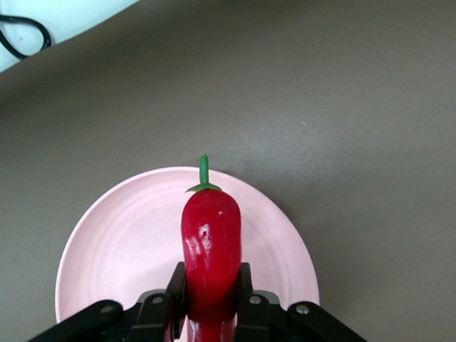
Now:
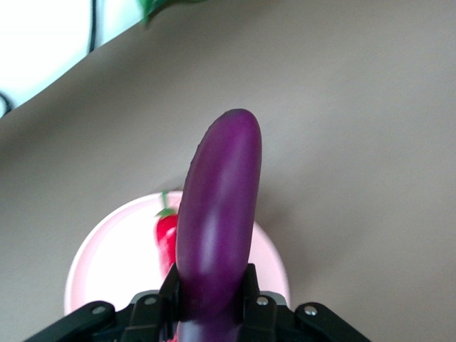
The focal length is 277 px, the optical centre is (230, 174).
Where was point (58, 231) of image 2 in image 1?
[69, 188]
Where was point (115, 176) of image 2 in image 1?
[143, 140]
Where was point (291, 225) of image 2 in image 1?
[335, 240]
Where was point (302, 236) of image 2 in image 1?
[346, 256]
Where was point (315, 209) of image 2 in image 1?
[369, 227]
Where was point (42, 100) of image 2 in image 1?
[82, 42]
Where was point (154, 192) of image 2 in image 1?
[182, 166]
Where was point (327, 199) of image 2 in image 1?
[387, 218]
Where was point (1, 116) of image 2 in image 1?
[38, 52]
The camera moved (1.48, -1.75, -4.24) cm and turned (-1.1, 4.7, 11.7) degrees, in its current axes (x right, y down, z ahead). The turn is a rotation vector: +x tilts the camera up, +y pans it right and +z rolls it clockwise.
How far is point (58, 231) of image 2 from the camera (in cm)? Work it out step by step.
In image 1: (69, 188)
Lens distortion: small
With the camera's turn undone = (69, 188) rotated by (1.1, -4.7, -11.7) degrees = (44, 220)
Shift in x = 44 - 58 = -14 px
Pixels from centre = 44 - 230 = -186 px
Depth = (focal length · move right - pixels from centre · move ahead) / shift = (277 · 1.48 - (-186) · (-4.24)) / (-14) = (409.96 - 788.64) / (-14) = -378.68 / (-14) = 27.0 cm
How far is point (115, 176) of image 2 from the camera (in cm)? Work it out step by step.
In image 1: (143, 140)
Lens distortion: small
With the camera's turn undone = (143, 140) rotated by (1.1, -4.7, -11.7) degrees = (111, 155)
Shift in y = 155 - 176 = -21 px
Pixels from centre = 155 - 174 = -19 px
Depth = (focal length · move down - pixels from centre · move ahead) / shift = (277 · (-1.75) - (-19) · (-4.24)) / (-21) = (-484.75 - 80.56) / (-21) = -565.31 / (-21) = 26.9 cm
